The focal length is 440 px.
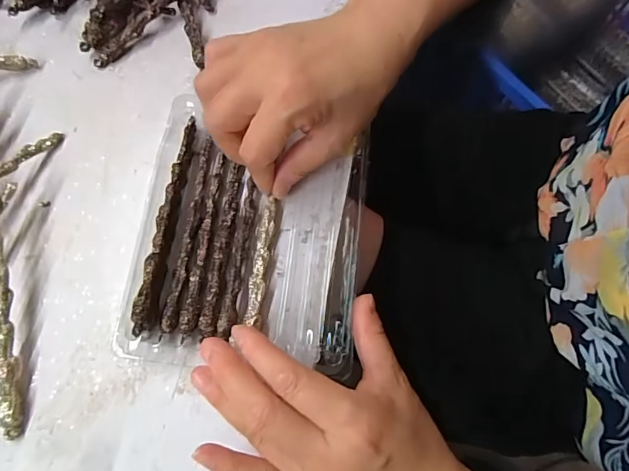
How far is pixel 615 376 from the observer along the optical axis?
0.29 m

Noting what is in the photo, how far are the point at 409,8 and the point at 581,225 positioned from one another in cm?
18.6

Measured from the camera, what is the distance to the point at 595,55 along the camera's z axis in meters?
1.00

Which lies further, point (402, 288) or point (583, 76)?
point (583, 76)

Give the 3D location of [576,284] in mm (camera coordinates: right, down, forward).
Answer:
(171, 32, 287)

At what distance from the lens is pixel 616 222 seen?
0.26 metres

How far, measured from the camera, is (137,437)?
0.850 feet

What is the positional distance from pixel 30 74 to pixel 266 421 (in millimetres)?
314

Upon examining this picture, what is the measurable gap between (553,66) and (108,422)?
3.831 feet

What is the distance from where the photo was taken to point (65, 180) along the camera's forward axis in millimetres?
308

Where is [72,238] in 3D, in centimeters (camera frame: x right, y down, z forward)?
(-16.4, 0.2, 29.7)

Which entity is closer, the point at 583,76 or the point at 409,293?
the point at 409,293

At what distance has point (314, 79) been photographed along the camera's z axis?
0.24 metres

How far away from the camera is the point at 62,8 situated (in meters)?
0.36

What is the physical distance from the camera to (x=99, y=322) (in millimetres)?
278

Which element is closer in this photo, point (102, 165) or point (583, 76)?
point (102, 165)

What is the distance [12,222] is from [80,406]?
0.14 metres

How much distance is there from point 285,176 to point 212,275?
7.9 cm

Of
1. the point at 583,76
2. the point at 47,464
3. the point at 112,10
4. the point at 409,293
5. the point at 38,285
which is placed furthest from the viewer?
the point at 583,76

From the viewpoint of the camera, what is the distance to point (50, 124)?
1.063 feet

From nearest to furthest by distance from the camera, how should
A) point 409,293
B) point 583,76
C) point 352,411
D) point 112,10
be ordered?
1. point 352,411
2. point 112,10
3. point 409,293
4. point 583,76

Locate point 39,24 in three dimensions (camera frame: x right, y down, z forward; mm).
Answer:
(-221, -170, 353)

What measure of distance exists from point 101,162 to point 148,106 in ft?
0.18
